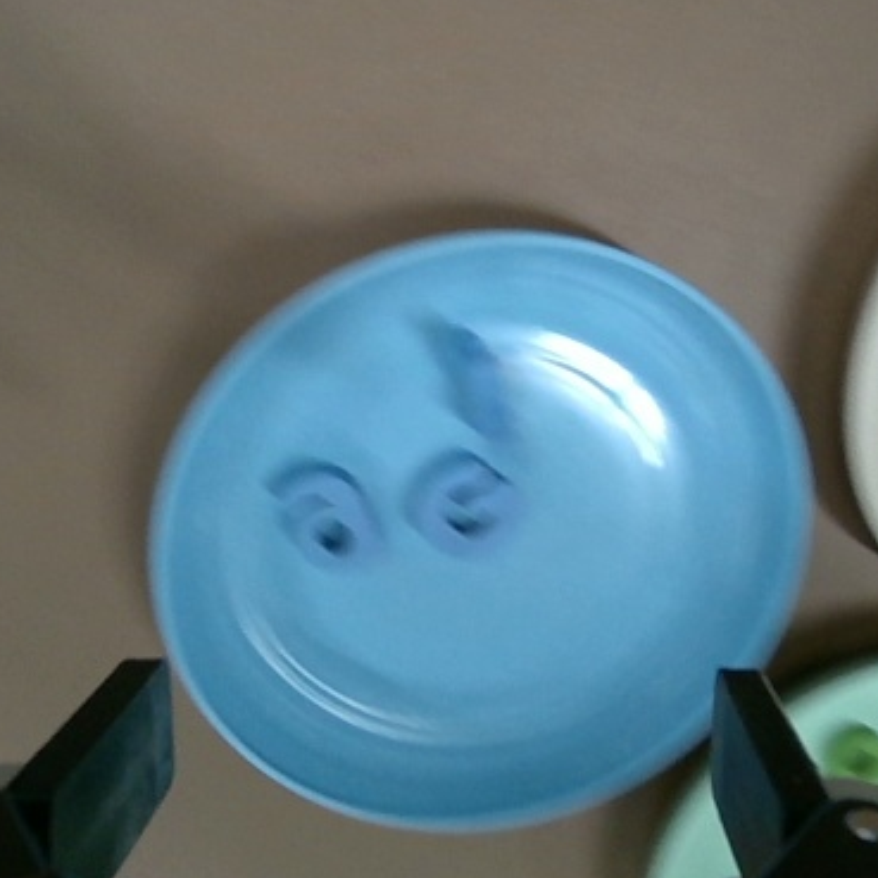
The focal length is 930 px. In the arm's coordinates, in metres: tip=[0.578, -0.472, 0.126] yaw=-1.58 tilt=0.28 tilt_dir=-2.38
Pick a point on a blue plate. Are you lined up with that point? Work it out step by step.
Blue plate: at (688, 591)
Spot straight below the gripper: (387, 452)
Error right in the image ≈ 0.099 m
Error up in the image ≈ -0.059 m
Image right, in the arm's axes = (cos(yaw), sin(yaw)) = (cos(-1.58), sin(-1.58)) = (-0.009, -1.000)
Image up, in the arm's axes = (-sin(yaw), cos(yaw)) = (1.000, -0.009)
Move = error right × image right + error up × image up = 0.099 × (-0.009, -1.000) + (-0.059) × (1.000, -0.009) = (-0.060, -0.098) m
Goal = tip + move = (0.578, -0.472) + (-0.060, -0.098) = (0.518, -0.570) m
Length of the move = √((-0.060)² + (-0.098)²) = 0.115 m
Lined up (within 0.02 m)? 0.115 ≥ 0.02, so no
